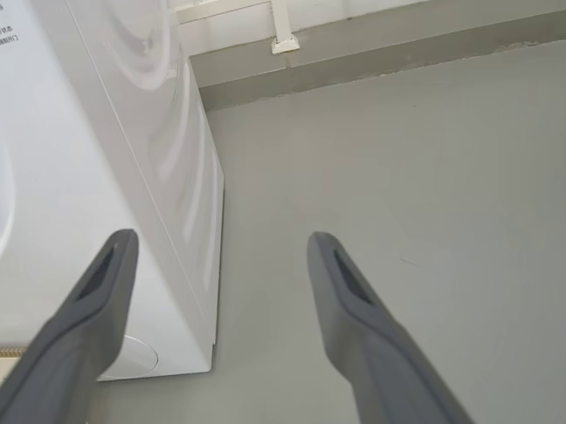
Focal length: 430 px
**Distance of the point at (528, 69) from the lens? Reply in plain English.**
The picture puts the point at (528, 69) at a depth of 949 mm.

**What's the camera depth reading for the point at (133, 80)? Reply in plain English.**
From where the picture was taken, the point at (133, 80) is about 381 mm away.

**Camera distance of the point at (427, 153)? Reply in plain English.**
As far as I can tell, the point at (427, 153) is 787 mm from the camera.

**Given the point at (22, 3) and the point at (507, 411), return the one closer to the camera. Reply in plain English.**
Of the point at (22, 3) and the point at (507, 411), the shallower in depth is the point at (22, 3).

